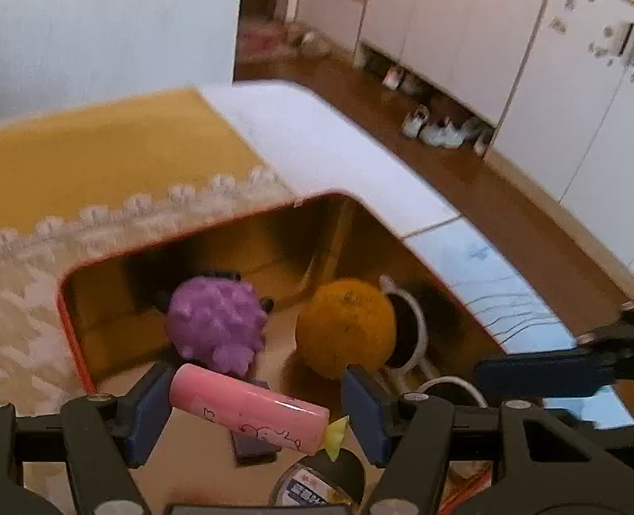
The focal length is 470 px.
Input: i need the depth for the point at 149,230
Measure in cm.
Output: 31.4 centimetres.
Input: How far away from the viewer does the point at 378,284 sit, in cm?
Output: 28.6 centimetres.
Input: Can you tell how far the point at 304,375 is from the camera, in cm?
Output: 26.0 centimetres.
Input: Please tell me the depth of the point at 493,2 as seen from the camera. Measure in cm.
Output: 167.5 centimetres.
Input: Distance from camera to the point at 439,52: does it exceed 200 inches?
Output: No.
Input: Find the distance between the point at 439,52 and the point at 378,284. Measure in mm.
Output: 2064 millimetres.
